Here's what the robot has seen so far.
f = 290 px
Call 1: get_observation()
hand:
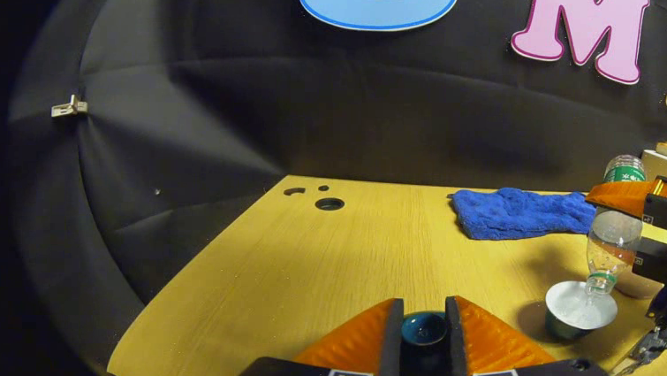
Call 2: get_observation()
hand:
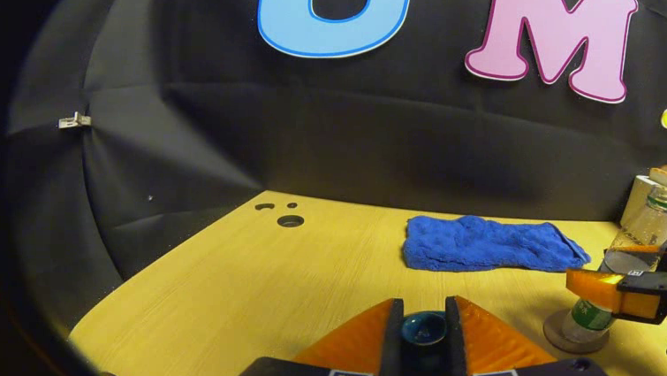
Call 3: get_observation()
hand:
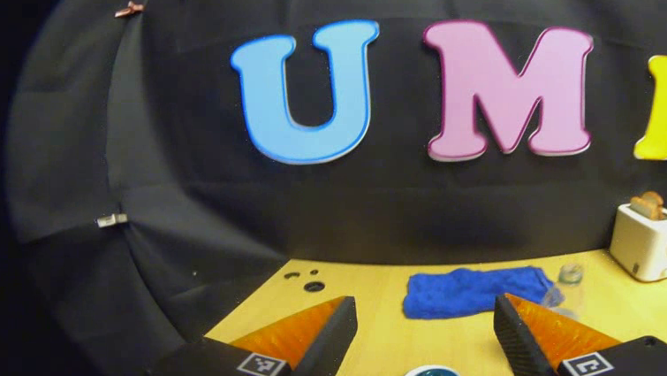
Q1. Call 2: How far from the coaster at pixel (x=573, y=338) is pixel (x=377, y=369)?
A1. Around 30.0 cm, point to point.

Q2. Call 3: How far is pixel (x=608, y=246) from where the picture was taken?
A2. Approximately 47.9 cm.

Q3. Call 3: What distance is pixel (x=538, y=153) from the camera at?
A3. Its depth is about 45.0 cm.

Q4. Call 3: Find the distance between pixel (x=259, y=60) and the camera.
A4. Somewhere near 54.2 cm.

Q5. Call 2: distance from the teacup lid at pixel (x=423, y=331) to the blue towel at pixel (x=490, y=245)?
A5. About 38.9 cm apart.

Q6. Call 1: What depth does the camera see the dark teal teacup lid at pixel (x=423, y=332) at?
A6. Around 11.1 cm.

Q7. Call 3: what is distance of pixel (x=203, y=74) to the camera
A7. Somewhere near 59.9 cm.

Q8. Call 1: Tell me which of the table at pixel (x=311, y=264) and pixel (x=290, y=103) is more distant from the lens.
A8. Pixel (x=290, y=103) is deeper.

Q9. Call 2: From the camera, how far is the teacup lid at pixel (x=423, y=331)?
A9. 11.2 cm from the camera.

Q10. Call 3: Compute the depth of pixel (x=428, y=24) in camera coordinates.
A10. It's 42.1 cm away.

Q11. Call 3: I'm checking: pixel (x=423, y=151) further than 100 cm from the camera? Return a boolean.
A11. False

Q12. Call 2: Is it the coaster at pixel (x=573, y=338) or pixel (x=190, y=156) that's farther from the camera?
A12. It's pixel (x=190, y=156).

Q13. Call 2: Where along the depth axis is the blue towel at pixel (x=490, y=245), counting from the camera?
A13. The blue towel at pixel (x=490, y=245) sits about 42.3 cm away.

